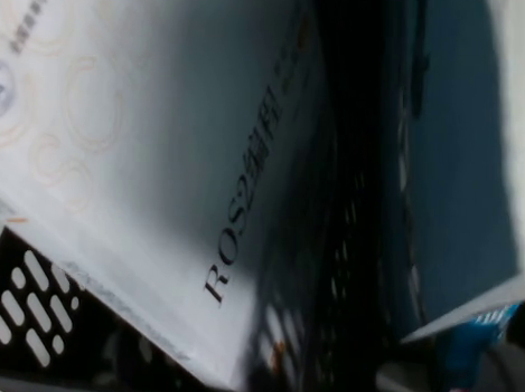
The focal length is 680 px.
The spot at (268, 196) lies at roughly 0.298m from the camera.
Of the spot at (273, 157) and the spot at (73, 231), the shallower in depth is the spot at (73, 231).
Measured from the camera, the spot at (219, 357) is 0.262m away.
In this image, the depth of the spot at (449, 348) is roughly 0.277m.
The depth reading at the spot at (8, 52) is 0.156m.
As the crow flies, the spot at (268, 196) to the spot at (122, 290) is 0.107m.
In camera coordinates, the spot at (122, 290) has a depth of 0.205m.
